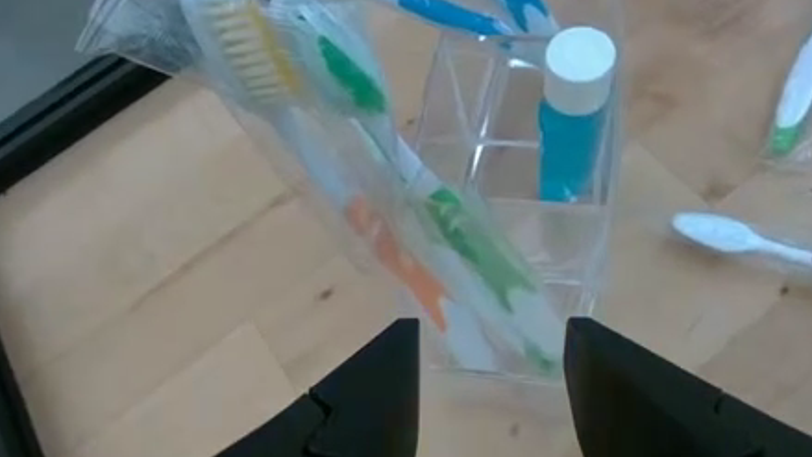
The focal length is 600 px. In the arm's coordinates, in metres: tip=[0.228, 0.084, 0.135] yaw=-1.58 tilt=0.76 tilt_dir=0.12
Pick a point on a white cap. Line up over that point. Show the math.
White cap: at (579, 54)
Spot straight below the gripper: (504, 423)
Offset right in the picture ≈ 0.031 m
Offset up in the picture ≈ 0.104 m
Picture right, in the arm's axes = (cos(yaw), sin(yaw)) = (cos(-1.58), sin(-1.58)) = (-0.009, -1.000)
Picture up, in the arm's axes = (-sin(yaw), cos(yaw)) = (1.000, -0.009)
Move = offset right × picture right + offset up × picture up = 0.031 × (-0.009, -1.000) + 0.104 × (1.000, -0.009) = (0.104, -0.032) m
Target = tip + move = (0.228, 0.084) + (0.104, -0.032) = (0.332, 0.052) m
Distance to move = √(0.104² + (-0.032)²) = 0.109 m
Lined up before the move (within 0.02 m)? 0.109 ≥ 0.02, so no
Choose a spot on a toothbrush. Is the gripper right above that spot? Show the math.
Toothbrush: at (809, 71)
Spot straight below the gripper: (504, 423)
Offset right in the picture ≈ 0.145 m
Offset up in the picture ≈ 0.149 m
Picture right, in the arm's axes = (cos(yaw), sin(yaw)) = (cos(-1.58), sin(-1.58)) = (-0.009, -1.000)
Picture up, in the arm's axes = (-sin(yaw), cos(yaw)) = (1.000, -0.009)
Move = offset right × picture right + offset up × picture up = 0.145 × (-0.009, -1.000) + 0.149 × (1.000, -0.009) = (0.148, -0.146) m
Target = tip + move = (0.228, 0.084) + (0.148, -0.146) = (0.376, -0.062) m
Distance to move = √(0.148² + (-0.146)²) = 0.208 m
Lined up (within 0.02 m)? 0.208 ≥ 0.02, so no
